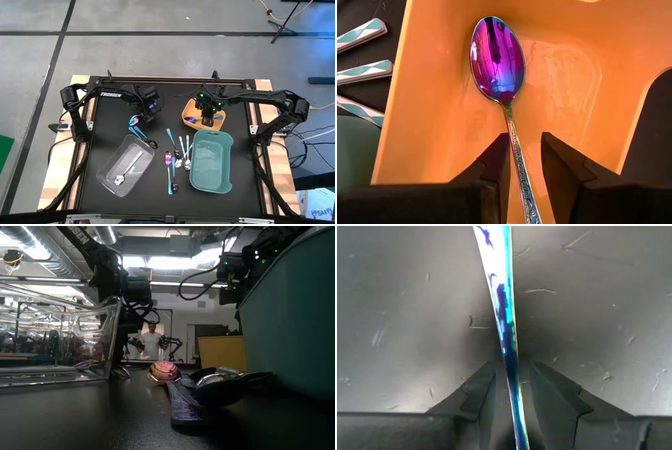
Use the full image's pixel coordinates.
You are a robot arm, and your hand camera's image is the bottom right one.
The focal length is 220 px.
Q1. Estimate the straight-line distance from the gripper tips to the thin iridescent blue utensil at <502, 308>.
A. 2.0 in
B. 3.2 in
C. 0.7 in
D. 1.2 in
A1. D

